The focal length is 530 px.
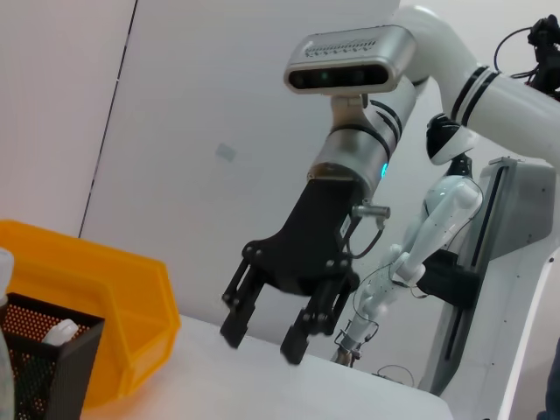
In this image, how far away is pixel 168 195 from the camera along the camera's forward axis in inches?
33.68

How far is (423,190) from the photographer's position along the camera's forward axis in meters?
2.338

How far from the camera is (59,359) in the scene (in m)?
0.315

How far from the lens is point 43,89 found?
669mm

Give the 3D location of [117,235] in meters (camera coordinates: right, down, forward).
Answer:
(-0.253, 0.038, 0.865)

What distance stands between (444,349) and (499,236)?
0.455 m

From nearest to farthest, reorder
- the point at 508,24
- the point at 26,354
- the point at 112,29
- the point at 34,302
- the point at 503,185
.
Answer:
the point at 26,354
the point at 34,302
the point at 112,29
the point at 503,185
the point at 508,24

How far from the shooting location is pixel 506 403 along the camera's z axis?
72.19 inches

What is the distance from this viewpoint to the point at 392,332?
2362 millimetres

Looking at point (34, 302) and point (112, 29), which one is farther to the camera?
point (112, 29)

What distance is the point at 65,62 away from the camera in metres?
0.700

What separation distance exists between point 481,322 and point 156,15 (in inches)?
61.11

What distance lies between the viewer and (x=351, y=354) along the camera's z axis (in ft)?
6.391

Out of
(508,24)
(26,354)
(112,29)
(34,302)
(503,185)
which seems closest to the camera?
(26,354)

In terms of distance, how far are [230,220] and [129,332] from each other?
0.321 meters

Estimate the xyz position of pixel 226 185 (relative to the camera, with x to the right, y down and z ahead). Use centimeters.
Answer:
(-7.6, -4.2, 84.8)

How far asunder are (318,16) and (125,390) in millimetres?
619

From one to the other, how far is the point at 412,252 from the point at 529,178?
1.587 ft

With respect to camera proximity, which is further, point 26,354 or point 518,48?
point 518,48

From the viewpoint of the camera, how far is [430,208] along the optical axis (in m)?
1.933

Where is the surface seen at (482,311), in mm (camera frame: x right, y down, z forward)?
(733, 347, 1891)

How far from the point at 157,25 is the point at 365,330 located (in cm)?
136.1

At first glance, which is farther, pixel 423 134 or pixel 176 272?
pixel 423 134
